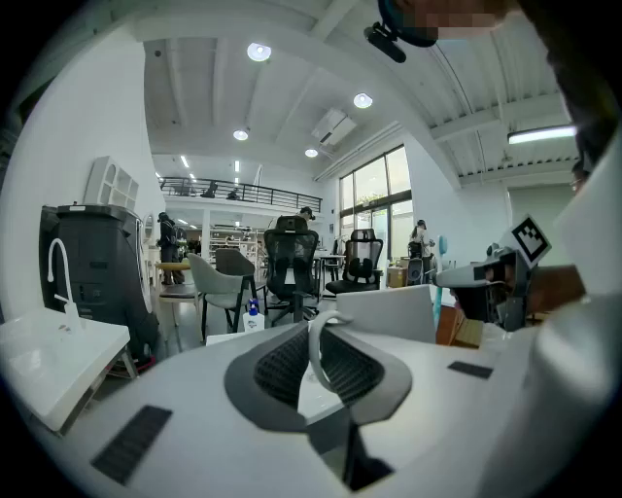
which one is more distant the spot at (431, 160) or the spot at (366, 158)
the spot at (366, 158)
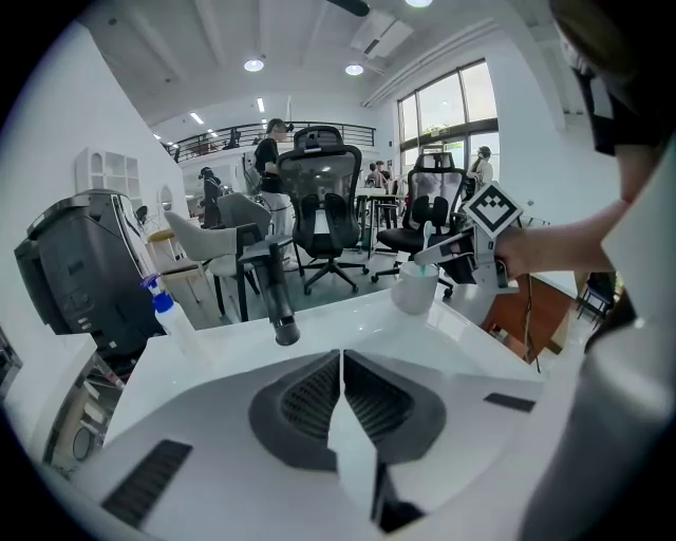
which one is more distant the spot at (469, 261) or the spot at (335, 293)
the spot at (335, 293)
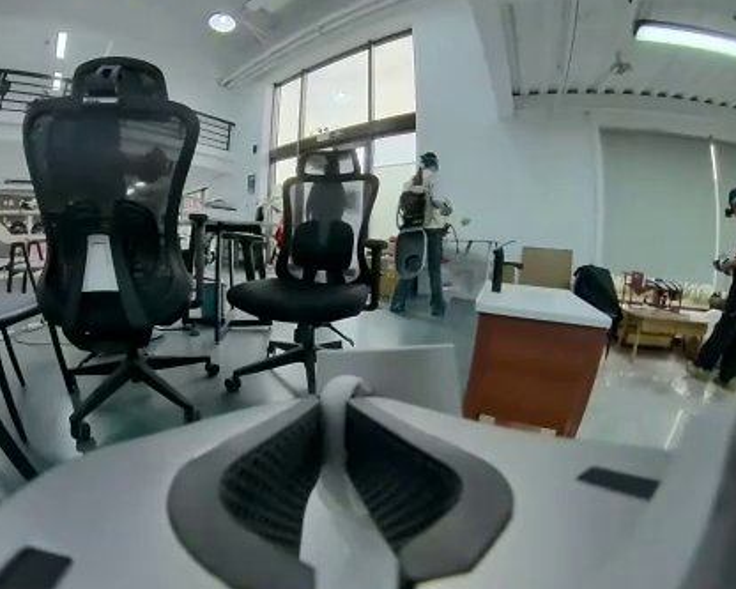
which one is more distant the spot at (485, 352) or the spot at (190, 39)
the spot at (190, 39)
